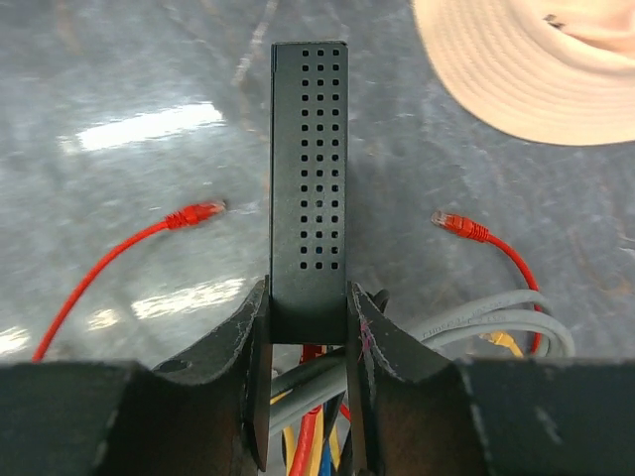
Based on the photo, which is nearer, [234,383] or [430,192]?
[234,383]

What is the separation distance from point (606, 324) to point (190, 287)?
34.7cm

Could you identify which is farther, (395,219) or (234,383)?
(395,219)

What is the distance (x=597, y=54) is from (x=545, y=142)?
6.9 cm

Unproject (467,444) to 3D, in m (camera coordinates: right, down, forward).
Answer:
(0.014, 0.020, 0.037)

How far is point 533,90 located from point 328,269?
0.245m

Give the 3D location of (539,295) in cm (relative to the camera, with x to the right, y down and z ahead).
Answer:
(17.6, 4.4, 30.3)

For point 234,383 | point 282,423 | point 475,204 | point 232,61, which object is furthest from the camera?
point 475,204

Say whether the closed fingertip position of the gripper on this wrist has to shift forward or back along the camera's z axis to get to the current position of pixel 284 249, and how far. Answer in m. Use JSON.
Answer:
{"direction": "back", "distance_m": 0.022}

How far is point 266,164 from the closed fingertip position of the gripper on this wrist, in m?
0.170

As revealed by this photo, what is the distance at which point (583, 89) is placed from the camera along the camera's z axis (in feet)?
0.886

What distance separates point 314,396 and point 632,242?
0.327 metres

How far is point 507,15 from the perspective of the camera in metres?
0.251

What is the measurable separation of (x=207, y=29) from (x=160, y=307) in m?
0.214

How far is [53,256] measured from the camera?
29.6 cm

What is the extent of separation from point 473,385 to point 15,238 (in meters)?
0.356

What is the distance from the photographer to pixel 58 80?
28.2cm

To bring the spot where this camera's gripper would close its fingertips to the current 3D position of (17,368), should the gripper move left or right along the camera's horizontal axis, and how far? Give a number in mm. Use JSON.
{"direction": "left", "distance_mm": 25}

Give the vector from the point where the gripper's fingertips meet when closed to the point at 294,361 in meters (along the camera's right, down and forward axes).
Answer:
(-0.015, 0.078, 0.163)

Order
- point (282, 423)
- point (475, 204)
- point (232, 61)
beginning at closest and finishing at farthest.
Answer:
point (282, 423), point (232, 61), point (475, 204)

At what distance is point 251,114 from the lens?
0.955ft

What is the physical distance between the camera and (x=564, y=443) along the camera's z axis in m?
0.030

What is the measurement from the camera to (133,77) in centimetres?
28.4

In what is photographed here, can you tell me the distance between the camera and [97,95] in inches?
11.18

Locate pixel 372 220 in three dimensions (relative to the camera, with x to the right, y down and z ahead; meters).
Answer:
(0.045, -0.014, 0.306)

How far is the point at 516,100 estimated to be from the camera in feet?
0.934
